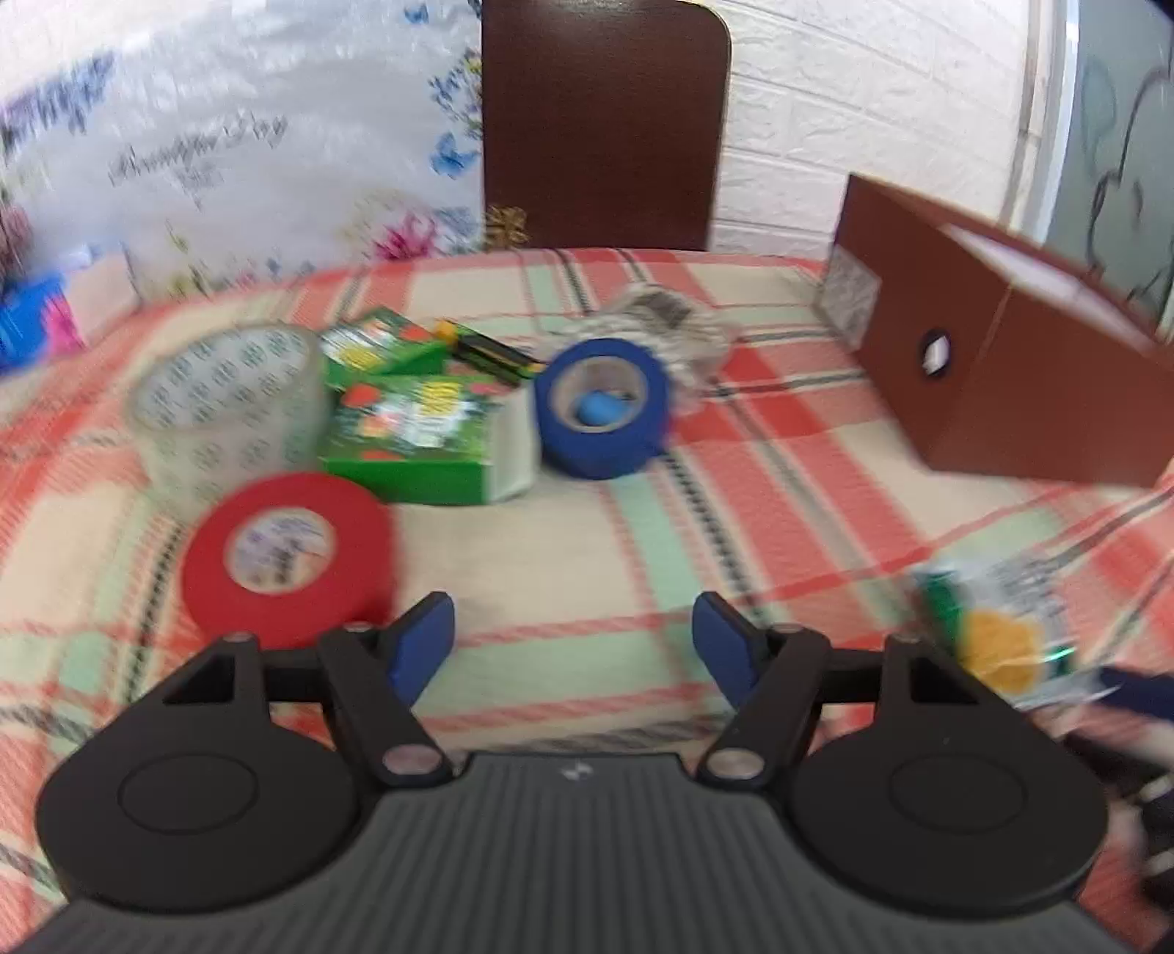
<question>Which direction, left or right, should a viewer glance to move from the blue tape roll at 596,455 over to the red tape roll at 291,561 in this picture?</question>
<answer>left</answer>
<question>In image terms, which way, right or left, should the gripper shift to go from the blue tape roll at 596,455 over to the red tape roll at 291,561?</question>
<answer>left</answer>
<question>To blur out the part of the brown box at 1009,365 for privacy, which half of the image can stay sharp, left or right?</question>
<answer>left</answer>
